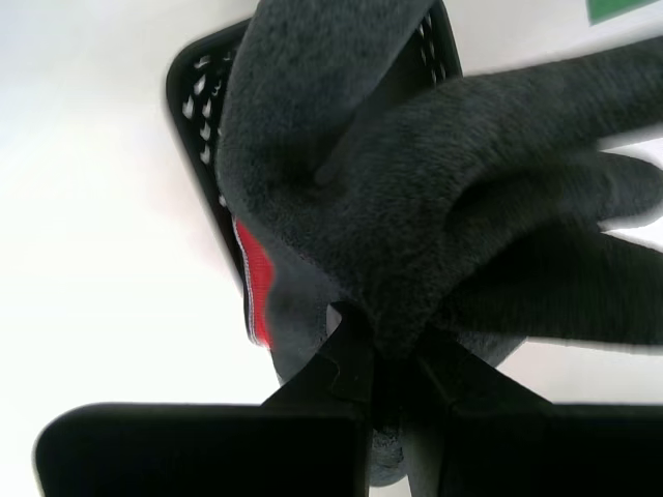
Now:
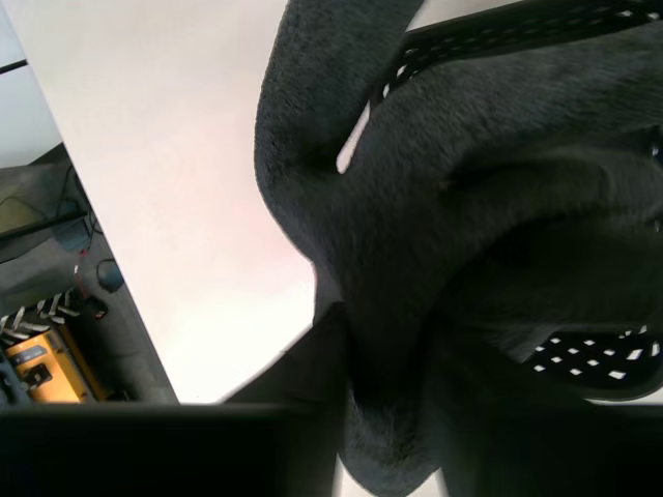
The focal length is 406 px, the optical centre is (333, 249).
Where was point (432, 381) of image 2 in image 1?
on the gripper
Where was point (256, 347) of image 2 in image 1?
[38, 353]
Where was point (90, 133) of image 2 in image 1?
out of view
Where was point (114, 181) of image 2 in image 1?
out of view
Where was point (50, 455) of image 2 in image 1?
on the gripper
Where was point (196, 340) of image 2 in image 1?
out of view
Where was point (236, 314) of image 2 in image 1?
[4, 317]
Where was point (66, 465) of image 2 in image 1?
on the gripper
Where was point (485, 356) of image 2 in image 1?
on the gripper
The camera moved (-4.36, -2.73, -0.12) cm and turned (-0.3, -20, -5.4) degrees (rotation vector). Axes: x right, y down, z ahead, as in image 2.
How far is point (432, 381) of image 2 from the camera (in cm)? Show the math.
Match in image 1: it moves with the camera, so can't triangulate
Depth by eye ≈ 8.1 cm
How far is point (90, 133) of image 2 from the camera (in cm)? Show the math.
Match in image 1: out of view, so can't triangulate
Depth by eye ≈ 36.5 cm
